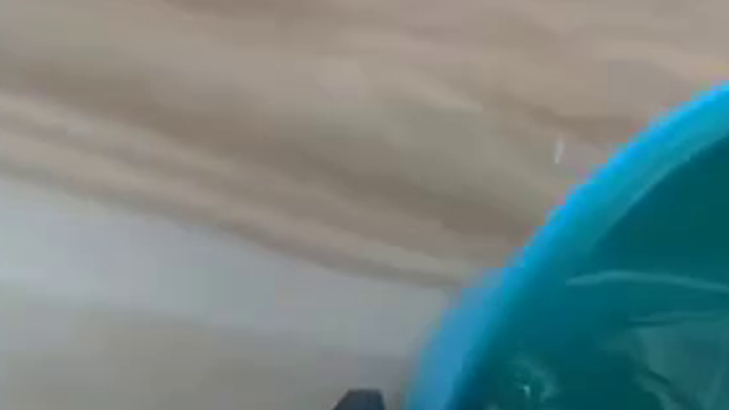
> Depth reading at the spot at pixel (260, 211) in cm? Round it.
13 cm, roughly.
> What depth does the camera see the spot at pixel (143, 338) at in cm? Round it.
It's roughly 13 cm from the lens.
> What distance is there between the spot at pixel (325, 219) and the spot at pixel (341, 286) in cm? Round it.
roughly 1 cm
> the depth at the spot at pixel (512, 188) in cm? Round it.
Depth: 14 cm.
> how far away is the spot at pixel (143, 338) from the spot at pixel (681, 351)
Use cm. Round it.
Approximately 8 cm.
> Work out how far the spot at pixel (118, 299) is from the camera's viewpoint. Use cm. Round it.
Approximately 13 cm.
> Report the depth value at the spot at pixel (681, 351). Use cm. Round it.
Close to 13 cm.
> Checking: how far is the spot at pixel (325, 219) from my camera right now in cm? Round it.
The depth is 13 cm.
